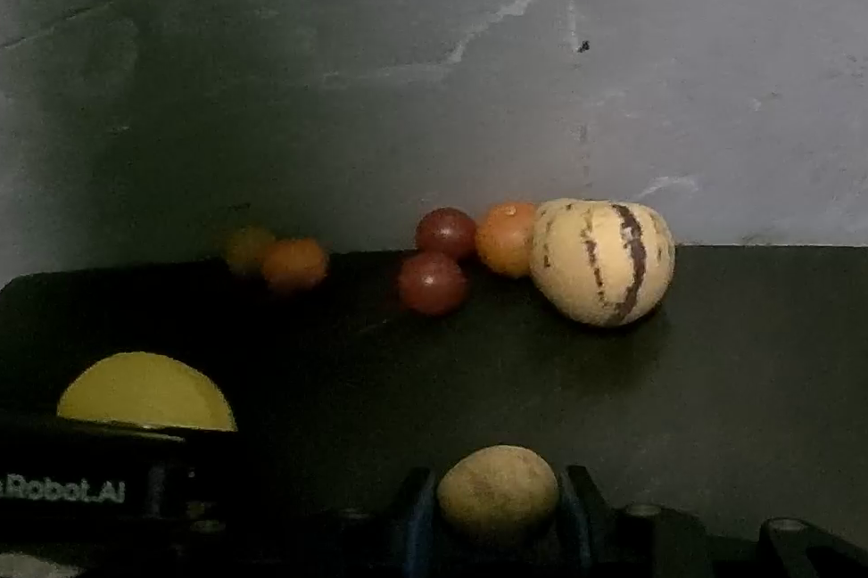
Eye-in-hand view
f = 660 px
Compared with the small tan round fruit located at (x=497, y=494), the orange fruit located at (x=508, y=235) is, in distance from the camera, farther.
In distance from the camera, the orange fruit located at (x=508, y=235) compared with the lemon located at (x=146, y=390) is farther.
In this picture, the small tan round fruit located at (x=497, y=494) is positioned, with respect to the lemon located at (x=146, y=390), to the right.
